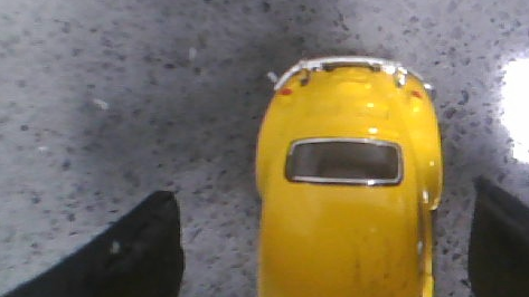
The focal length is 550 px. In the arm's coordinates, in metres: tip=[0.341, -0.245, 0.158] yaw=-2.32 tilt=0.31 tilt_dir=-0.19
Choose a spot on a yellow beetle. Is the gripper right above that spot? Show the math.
Yellow beetle: at (348, 160)
Spot straight below the gripper: (318, 254)
Gap right in the picture ≈ 0.006 m
Gap up in the picture ≈ 0.020 m
Picture right, in the arm's axes = (cos(yaw), sin(yaw)) = (cos(-2.32), sin(-2.32)) = (-0.681, -0.732)
Picture up, in the arm's axes = (-sin(yaw), cos(yaw)) = (0.732, -0.681)
Move = gap right × picture right + gap up × picture up = 0.006 × (-0.681, -0.732) + 0.020 × (0.732, -0.681) = (0.011, -0.018) m
Goal = tip + move = (0.341, -0.245) + (0.011, -0.018) = (0.352, -0.263) m
Distance to move = √(0.011² + (-0.018)²) = 0.021 m
Lined up (within 0.02 m)? 0.021 ≥ 0.02, so no
